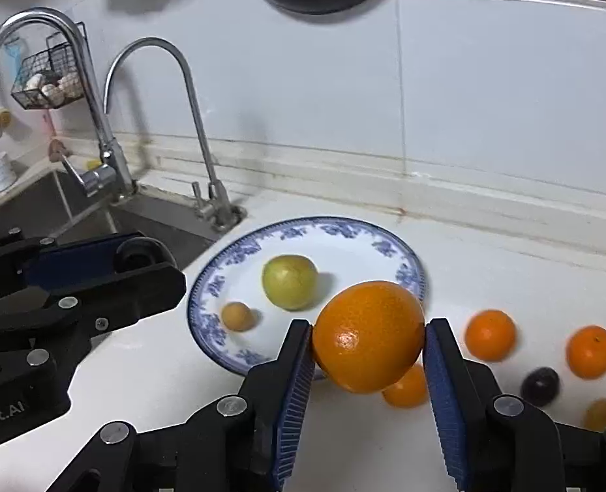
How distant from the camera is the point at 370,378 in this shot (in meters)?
0.11

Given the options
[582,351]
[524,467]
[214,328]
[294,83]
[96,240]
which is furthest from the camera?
[294,83]

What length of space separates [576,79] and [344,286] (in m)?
0.29

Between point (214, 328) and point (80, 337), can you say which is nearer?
point (80, 337)

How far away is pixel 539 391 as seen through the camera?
0.23 meters

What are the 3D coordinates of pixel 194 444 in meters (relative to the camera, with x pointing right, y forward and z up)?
(-0.023, 0.071, -0.039)

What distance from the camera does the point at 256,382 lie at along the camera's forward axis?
0.09 meters

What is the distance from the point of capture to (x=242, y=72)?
0.50 metres

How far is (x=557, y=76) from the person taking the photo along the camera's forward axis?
11.40 inches

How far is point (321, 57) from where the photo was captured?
1.391ft

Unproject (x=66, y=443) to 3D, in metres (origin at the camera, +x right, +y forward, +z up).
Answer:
(-0.206, 0.269, -0.166)

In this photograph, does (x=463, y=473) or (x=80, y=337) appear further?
(x=80, y=337)

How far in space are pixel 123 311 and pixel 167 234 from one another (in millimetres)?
438

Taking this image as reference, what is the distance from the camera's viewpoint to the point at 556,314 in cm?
29.7

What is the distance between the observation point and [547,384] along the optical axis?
8.84 inches

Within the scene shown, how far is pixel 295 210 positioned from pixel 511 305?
29.2 centimetres

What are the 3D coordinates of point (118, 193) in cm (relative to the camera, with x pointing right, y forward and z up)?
(-34.1, 67.8, 9.0)

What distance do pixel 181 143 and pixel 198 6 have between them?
0.808 ft

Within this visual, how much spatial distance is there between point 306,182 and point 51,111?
0.92 m

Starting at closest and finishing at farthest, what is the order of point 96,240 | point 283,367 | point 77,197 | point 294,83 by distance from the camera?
1. point 283,367
2. point 96,240
3. point 294,83
4. point 77,197

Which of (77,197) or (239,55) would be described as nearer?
(239,55)

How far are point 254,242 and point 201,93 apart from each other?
0.904ft

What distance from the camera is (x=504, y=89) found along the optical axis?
1.078 ft
